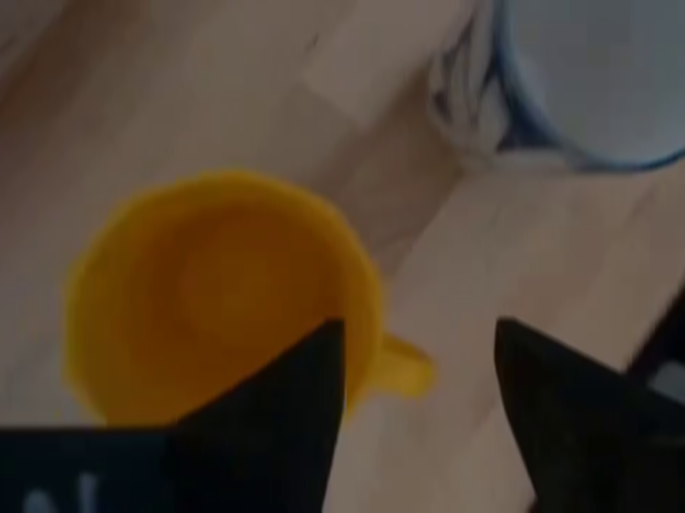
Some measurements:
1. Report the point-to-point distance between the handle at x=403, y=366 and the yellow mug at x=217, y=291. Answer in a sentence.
From the handle at x=403, y=366 to the yellow mug at x=217, y=291 it is 3.8 inches.
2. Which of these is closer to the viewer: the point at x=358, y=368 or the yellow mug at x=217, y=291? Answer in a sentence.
In this photo, of the point at x=358, y=368 and the yellow mug at x=217, y=291, the one closer to the camera is the point at x=358, y=368.
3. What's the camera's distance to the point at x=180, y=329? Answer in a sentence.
The range from the camera to the point at x=180, y=329 is 7.4 inches.
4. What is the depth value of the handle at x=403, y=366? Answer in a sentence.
The estimated depth of the handle at x=403, y=366 from the camera is 6.1 inches.
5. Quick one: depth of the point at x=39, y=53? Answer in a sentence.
From where the picture was taken, the point at x=39, y=53 is about 8.2 inches away.
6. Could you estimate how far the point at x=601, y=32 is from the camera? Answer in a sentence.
From the lens, the point at x=601, y=32 is about 5.0 inches away.
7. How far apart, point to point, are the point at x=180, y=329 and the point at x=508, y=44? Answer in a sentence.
distance from the point at x=180, y=329 to the point at x=508, y=44 is roughly 6.1 inches
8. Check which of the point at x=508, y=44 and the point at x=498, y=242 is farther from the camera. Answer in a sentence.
Between the point at x=508, y=44 and the point at x=498, y=242, the more distant from the lens is the point at x=498, y=242.
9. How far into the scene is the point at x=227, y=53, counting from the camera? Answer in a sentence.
The point at x=227, y=53 is at a depth of 8.5 inches.
